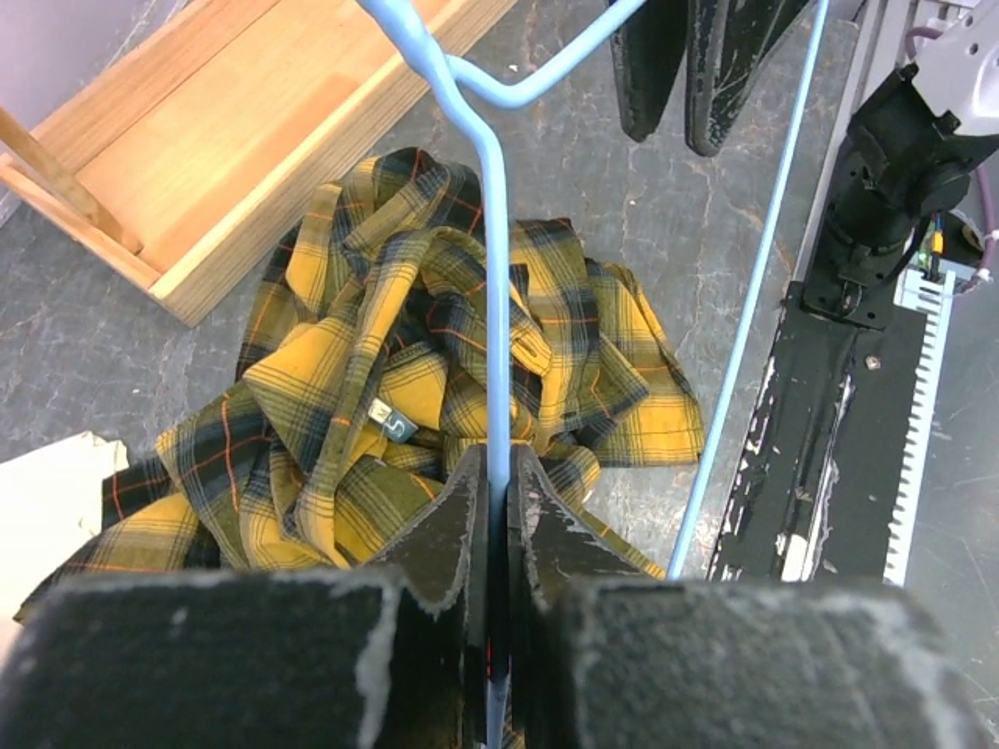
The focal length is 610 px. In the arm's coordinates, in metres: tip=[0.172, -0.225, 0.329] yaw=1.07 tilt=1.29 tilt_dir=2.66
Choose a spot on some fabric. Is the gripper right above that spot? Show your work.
Fabric: at (278, 476)
Where the gripper would land: (499, 452)
Offset right in the image ≈ -0.137 m
Offset up in the image ≈ 0.042 m, after correcting for the viewing angle (in raw pixels, the point is below the landing spot)
Image right, in the arm's axes = (cos(yaw), sin(yaw)) = (cos(1.07), sin(1.07)) = (0.480, 0.877)
Image up, in the arm's axes = (-sin(yaw), cos(yaw)) = (-0.877, 0.480)
Move = offset right * image right + offset up * image up = -0.137 * (0.480, 0.877) + 0.042 * (-0.877, 0.480) = (-0.103, -0.100) m
New position = tip + move = (0.172, -0.225) + (-0.103, -0.100) = (0.069, -0.325) m
Distance to move = sqrt((-0.103)^2 + (-0.100)^2) = 0.144 m
Lined up (within 0.02 m)? 0.144 >= 0.02, so no
